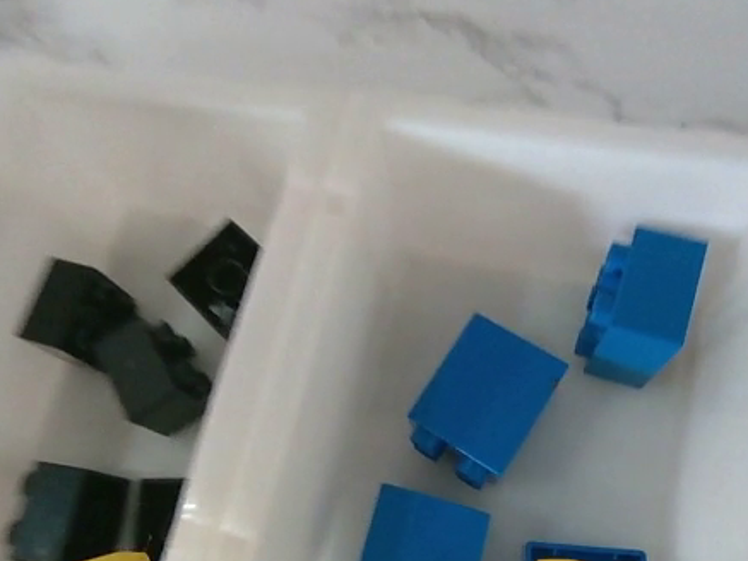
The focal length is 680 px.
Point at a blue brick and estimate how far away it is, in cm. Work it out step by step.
Pixel: (641, 301)
Edge pixels: (592, 292), (689, 320)
Apparent size = sqrt((689 - 592)**2 + (320 - 292)**2) = 101 px
Actual size ~ 2.6 cm
Depth = focal length * actual size / apparent size = 680 * 2.6 / 101 = 17.5 cm
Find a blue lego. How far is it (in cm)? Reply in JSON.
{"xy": [425, 541], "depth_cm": 18.6}
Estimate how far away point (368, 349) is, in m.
0.229
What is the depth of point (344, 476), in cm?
22.7
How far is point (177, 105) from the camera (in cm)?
20.0
